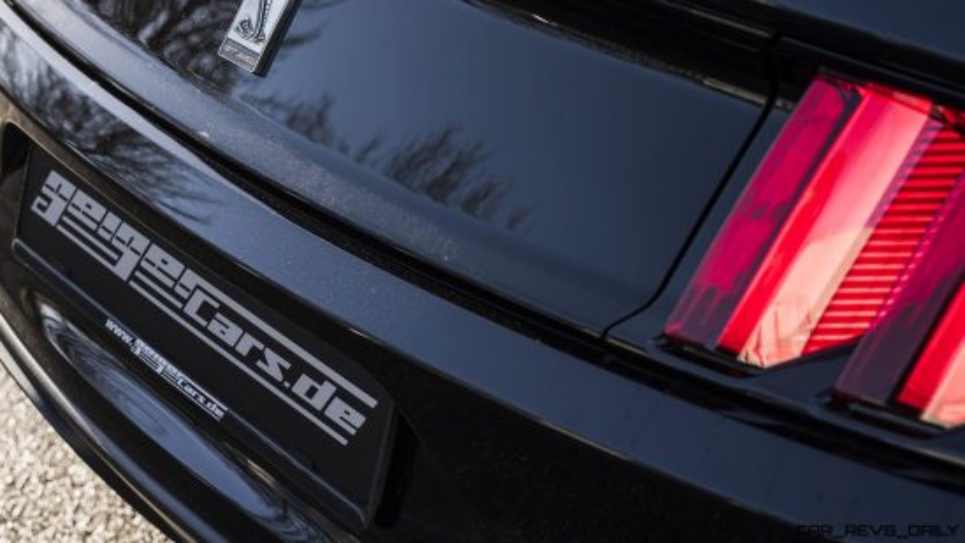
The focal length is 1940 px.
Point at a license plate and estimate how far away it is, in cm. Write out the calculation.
Position in the image: (208, 336)
Endpoints: (25, 192), (377, 470)
Size in the image = √((377 - 25)² + (470 - 192)²) = 449 px
True size ≈ 41.9 cm
Distance = focal length · true size / size in the image = 1940 · 41.9 / 449 = 181.0 cm
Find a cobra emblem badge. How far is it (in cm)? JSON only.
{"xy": [262, 16], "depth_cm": 175.4}
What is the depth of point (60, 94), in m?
1.909
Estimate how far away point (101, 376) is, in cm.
195.6
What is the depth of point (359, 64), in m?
1.680
